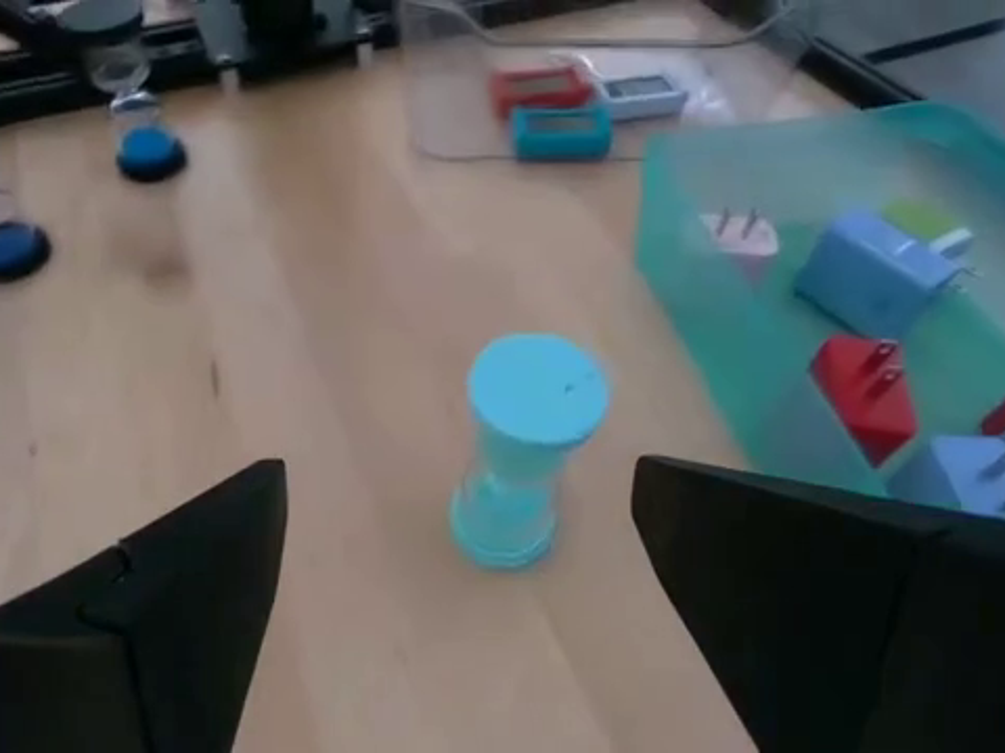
What is the maximum extent of the red plug block near (x=857, y=373)? 0.049 m
